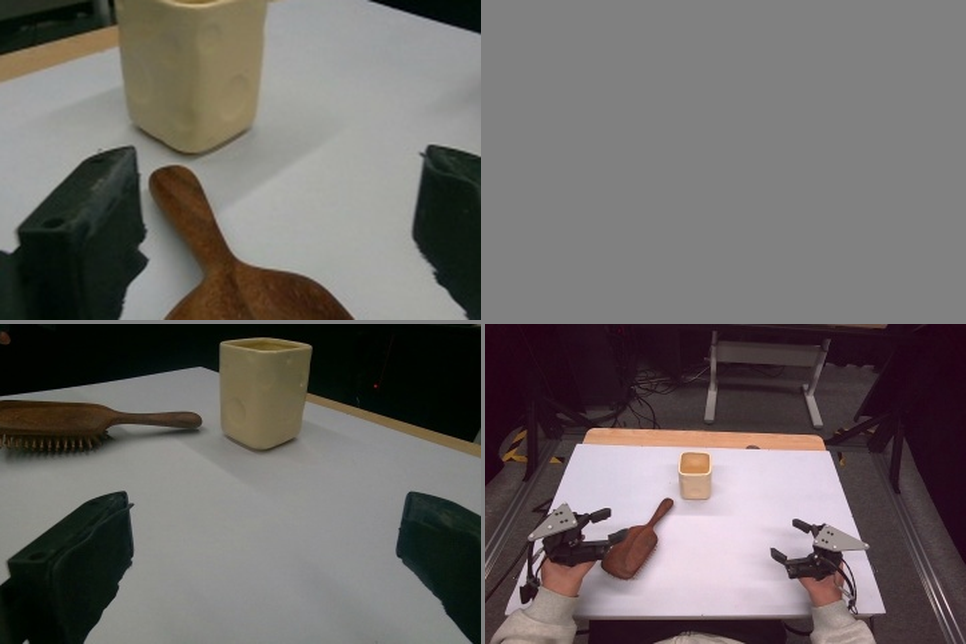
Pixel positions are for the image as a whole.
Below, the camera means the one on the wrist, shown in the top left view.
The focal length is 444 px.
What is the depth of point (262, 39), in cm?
30.6
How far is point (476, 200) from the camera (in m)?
0.09
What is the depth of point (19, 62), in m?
0.46
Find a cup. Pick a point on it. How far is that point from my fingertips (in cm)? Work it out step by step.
Where the fingertips would meet: pixel (268, 174), depth ≈ 10.8 cm
Cup: pixel (190, 49), depth ≈ 26.8 cm
Forward = object depth - fingertip depth = 26.8 - 10.8 = 16.0 cm
Right of the fingertips ≈ -4.0 cm
Down from the fingertips ≈ -8.3 cm
Straight-line distance = √(forward² + right² + down²) = √(16.0² + (-4.0)² + (-8.3)²) = 18.5 cm
